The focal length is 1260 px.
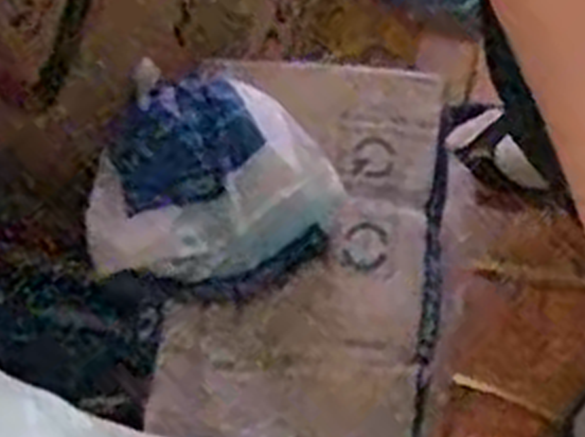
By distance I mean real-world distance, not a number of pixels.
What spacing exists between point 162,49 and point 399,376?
16.60 inches

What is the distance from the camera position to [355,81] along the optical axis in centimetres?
110.6

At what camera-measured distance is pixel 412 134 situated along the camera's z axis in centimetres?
110.0

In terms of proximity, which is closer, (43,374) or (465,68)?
(43,374)

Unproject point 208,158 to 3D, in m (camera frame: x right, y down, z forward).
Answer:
(-0.071, -0.051, 1.073)

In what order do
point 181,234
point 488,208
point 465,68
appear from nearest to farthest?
1. point 181,234
2. point 488,208
3. point 465,68

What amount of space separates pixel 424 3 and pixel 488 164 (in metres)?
0.278

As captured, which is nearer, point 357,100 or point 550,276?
point 357,100

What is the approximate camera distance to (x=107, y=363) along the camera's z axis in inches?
41.46

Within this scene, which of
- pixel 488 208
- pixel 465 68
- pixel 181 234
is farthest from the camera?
pixel 465 68

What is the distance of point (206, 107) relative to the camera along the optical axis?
108.6cm

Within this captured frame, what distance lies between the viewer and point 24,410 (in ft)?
2.400

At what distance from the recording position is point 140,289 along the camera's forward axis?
1.053 meters

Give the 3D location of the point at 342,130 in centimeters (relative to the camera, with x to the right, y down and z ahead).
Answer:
(4.3, -7.6, 109.3)

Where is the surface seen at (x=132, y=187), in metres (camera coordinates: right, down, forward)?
(-0.132, -0.026, 1.056)

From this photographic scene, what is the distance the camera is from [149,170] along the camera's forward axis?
41.84 inches

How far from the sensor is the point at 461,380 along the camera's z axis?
131.4 cm

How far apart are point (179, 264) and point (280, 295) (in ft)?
0.288

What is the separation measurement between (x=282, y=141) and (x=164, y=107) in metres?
0.105

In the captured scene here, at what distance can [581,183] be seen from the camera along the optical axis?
1.240 feet

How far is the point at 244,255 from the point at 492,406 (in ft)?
1.280

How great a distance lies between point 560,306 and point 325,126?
0.391m

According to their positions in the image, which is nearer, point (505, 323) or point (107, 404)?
point (107, 404)
